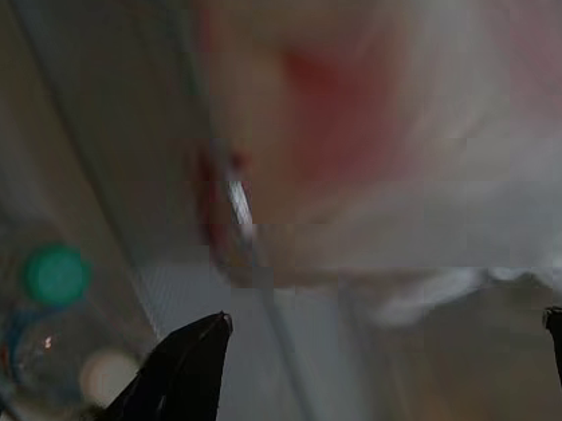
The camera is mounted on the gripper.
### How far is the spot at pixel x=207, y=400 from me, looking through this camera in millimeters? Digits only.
94

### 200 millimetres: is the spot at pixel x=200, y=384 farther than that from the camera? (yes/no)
no

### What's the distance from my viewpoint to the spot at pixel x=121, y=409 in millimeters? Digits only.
75

